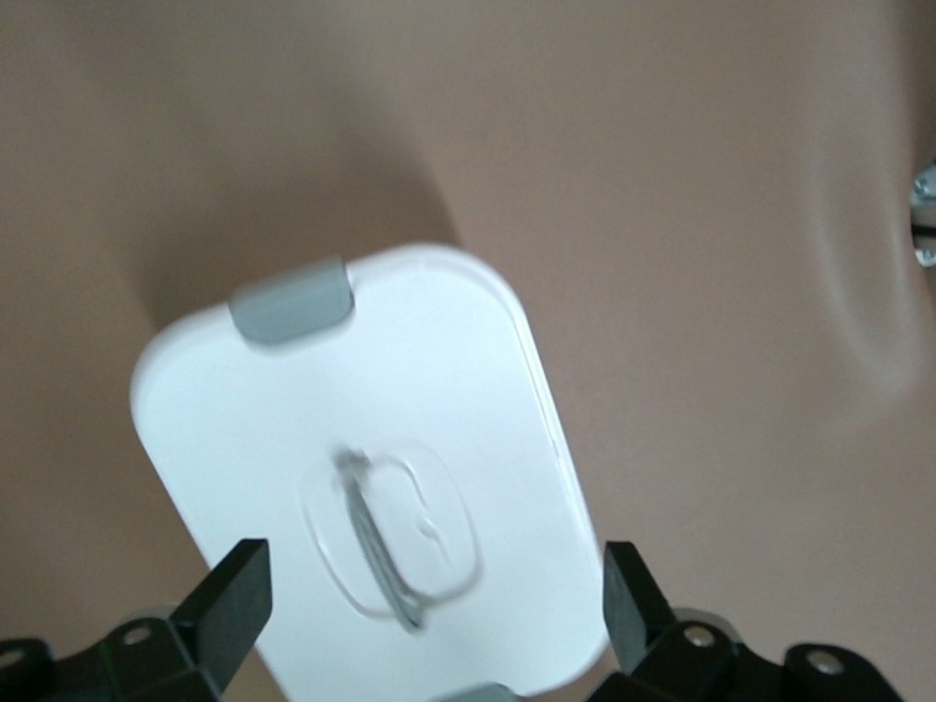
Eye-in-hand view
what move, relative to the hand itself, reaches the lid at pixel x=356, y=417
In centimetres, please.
left by 5.7, up by 1.4 and forward by 16.3

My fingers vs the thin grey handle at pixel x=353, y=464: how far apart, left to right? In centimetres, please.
left by 6.1

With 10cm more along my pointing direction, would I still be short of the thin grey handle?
Yep.

